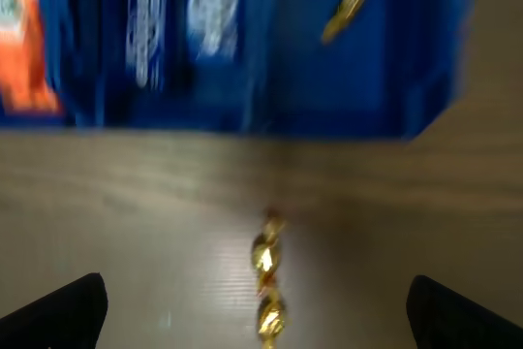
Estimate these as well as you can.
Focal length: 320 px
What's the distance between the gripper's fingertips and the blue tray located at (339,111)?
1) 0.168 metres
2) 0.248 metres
1) 0.168 metres
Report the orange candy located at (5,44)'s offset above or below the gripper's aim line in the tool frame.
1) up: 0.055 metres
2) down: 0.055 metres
1) up: 0.055 metres
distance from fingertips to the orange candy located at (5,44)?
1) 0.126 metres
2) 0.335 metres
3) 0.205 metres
3) 0.205 metres
